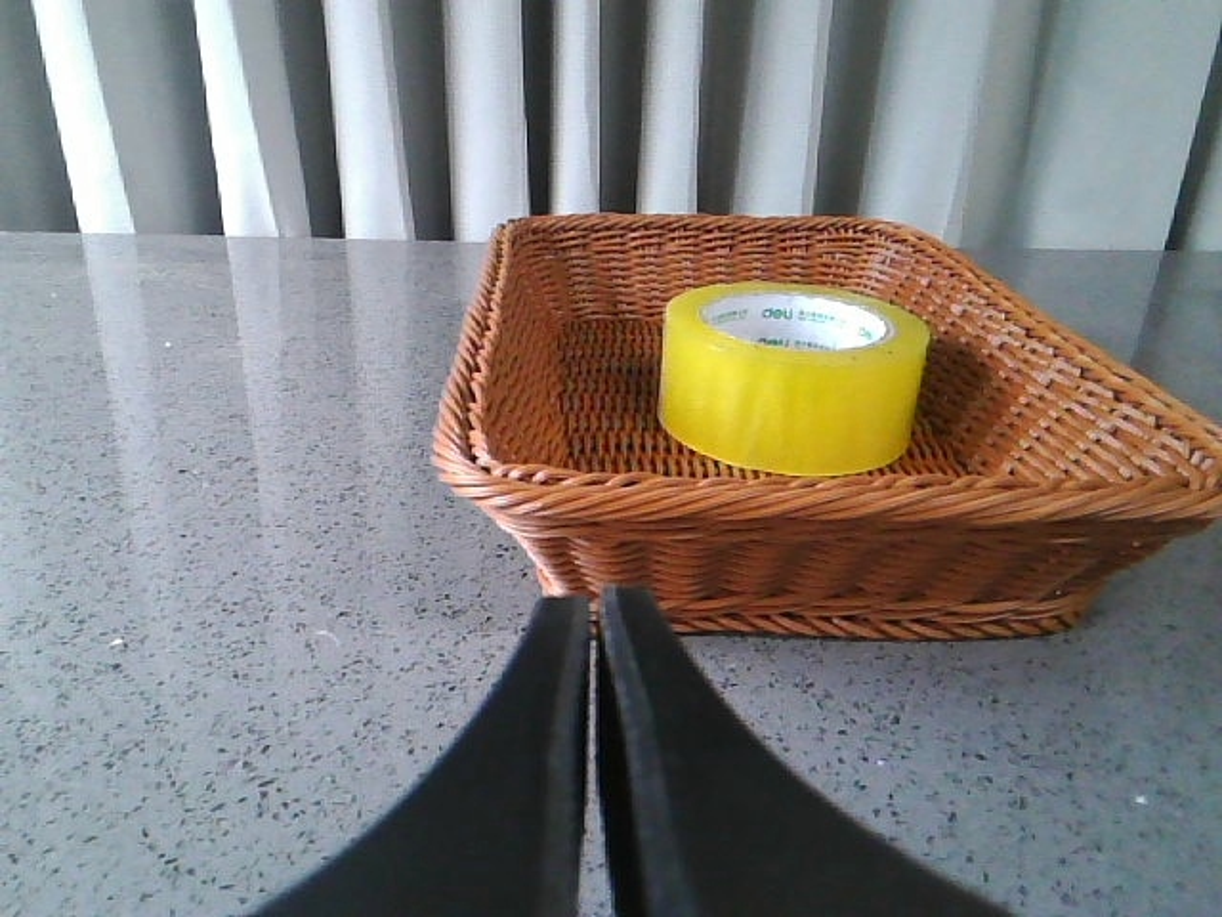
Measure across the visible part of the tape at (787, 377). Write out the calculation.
Actual size ≈ 10.4 cm
Opposite edges: (661, 368), (917, 389)
Size in the image = sqrt((917 - 661)^2 + (389 - 368)^2) = 257 px
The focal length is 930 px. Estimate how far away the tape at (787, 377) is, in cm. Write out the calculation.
Distance from the camera = focal length * actual size / size in the image = 930 * 10.4 / 257 = 37.6 cm
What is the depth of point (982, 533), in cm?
24.9
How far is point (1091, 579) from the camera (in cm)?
27.8
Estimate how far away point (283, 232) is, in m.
0.753
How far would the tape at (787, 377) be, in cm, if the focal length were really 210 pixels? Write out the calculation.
Distance from the camera = focal length * actual size / size in the image = 210 * 10.4 / 257 = 8.5 cm
